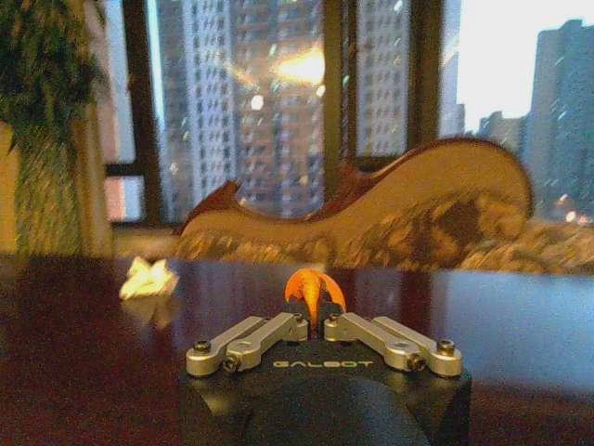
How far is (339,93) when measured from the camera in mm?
2320

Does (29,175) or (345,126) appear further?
(345,126)

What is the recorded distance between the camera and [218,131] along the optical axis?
252.1cm

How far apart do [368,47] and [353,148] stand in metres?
0.617

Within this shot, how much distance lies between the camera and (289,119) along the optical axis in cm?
242.1

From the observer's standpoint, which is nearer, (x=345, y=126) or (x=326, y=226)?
(x=326, y=226)

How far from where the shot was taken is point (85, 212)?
8.034 ft

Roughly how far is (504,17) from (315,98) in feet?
3.797

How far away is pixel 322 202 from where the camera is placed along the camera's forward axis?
2.454 m

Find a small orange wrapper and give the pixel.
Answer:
[315, 287]

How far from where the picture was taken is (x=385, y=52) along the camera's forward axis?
7.151 feet

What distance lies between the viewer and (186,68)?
2481mm

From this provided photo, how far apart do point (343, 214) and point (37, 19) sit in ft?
5.630

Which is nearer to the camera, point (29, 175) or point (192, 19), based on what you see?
point (29, 175)

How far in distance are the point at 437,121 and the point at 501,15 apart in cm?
65.7

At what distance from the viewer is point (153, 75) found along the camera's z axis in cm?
252.7

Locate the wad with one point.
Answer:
[149, 277]

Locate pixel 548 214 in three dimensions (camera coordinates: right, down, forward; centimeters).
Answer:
(151.8, -6.1, 217.8)

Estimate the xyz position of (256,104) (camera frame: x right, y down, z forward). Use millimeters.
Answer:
(-258, -805, 2442)
